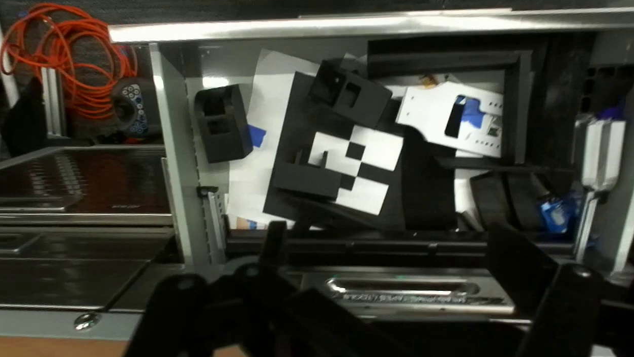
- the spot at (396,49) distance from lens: 39 cm
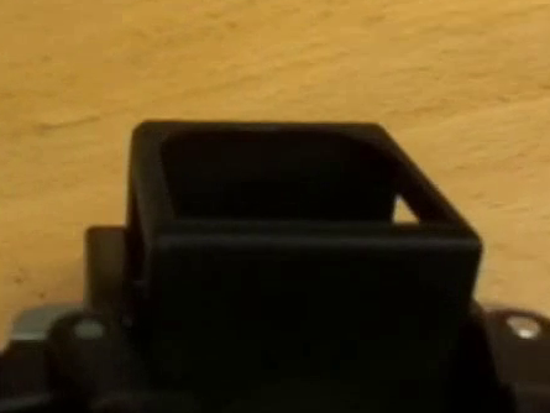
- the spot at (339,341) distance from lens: 13 cm
